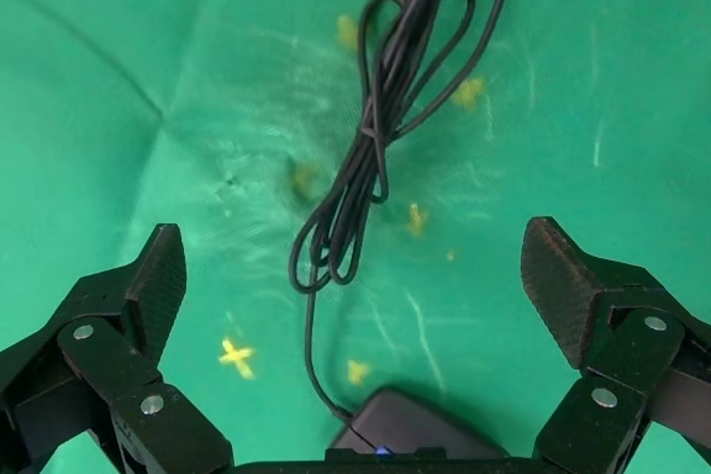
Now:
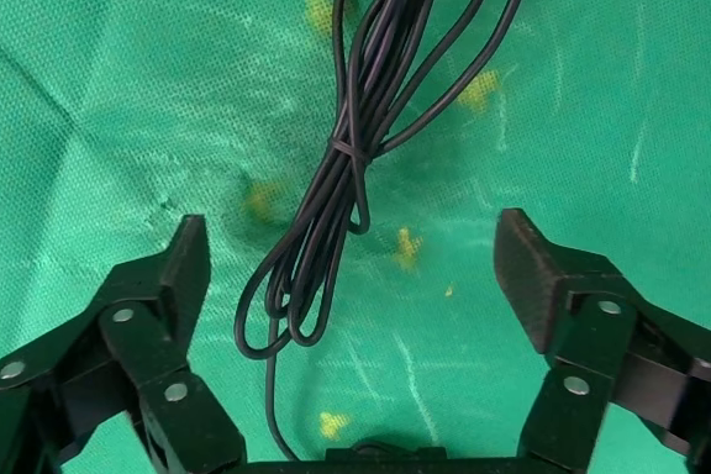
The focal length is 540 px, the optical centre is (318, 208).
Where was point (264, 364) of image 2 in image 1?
[303, 316]
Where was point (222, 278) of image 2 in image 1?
[270, 241]
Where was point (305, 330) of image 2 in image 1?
[336, 286]
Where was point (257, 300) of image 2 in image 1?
[298, 261]
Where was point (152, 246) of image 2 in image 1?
[218, 215]
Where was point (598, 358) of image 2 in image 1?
on the gripper
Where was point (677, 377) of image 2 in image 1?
on the gripper
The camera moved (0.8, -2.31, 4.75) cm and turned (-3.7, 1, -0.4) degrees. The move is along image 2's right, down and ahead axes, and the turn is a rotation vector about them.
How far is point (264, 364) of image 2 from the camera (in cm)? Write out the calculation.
Same point in image 1: (303, 316)
Lens distortion: small
Corrected for the turn = (303, 316) rotated by (3.7, -1, 0.4) degrees = (293, 280)
Parallax in y = 280 − 364 = -84 px
Pixels from centre = 280 − 208 = 72 px
Depth = (focal length × move down − pixels from centre × move ahead) ÷ parallax = (540 × (-2.31) − 72 × 4.75) ÷ (-84) = (-1247.4 − 342) ÷ (-84) = -1589.4 ÷ (-84) = 18.9 cm
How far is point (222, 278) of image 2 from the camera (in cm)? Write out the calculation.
Same point in image 1: (270, 241)
Lens distortion: small
Corrected for the turn = (270, 241) rotated by (3.7, -1, 0.4) degrees = (260, 206)
Parallax in y = 206 − 278 = -72 px
Pixels from centre = 206 − 208 = -2 px
Depth = (focal length × move down − pixels from centre × move ahead) ÷ parallax = (540 × (-2.31) − (-2) × 4.75) ÷ (-72) = (-1247.4 − (-9.5)) ÷ (-72) = -1237.9 ÷ (-72) = 17.2 cm
